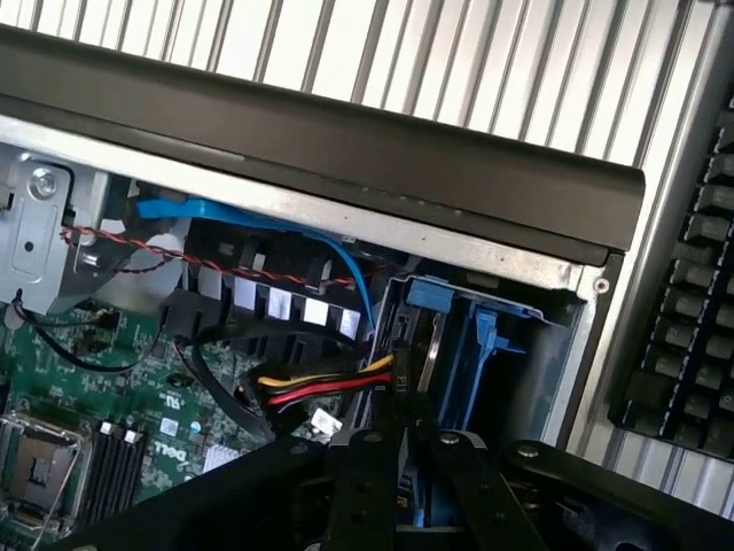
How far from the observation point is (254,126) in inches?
6.57

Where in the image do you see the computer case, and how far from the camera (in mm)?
(345, 150), 162 mm

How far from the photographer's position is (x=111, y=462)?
1.144 ft

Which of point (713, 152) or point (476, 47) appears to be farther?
point (476, 47)

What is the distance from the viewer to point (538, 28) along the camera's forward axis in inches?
12.55

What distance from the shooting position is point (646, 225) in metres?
0.31

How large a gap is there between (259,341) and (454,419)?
113 mm

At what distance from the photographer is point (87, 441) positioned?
353 mm

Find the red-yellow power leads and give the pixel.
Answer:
[327, 389]

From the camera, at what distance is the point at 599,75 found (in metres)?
0.32

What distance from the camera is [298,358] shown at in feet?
0.82

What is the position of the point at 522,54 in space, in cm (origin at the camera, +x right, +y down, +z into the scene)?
(11.2, -16.2, 32.1)

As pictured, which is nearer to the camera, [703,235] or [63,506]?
[703,235]

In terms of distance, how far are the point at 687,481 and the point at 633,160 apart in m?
0.23

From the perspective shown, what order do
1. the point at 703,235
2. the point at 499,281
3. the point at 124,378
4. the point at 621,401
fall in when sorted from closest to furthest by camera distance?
the point at 499,281, the point at 703,235, the point at 621,401, the point at 124,378

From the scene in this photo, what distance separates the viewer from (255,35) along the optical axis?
348 millimetres

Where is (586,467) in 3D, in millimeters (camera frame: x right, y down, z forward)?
(48, 41, 97)

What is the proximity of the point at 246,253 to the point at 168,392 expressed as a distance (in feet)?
0.57

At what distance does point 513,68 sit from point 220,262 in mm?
246
